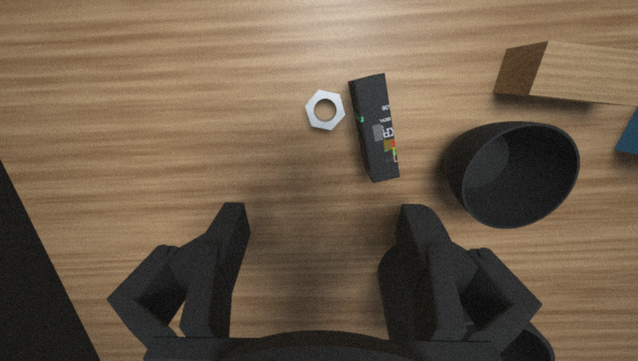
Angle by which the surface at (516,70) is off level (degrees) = 90 degrees
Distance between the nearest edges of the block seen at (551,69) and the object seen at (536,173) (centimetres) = 1.2 cm
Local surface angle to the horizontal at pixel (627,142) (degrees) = 90 degrees
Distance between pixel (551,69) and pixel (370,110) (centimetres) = 8.1 cm
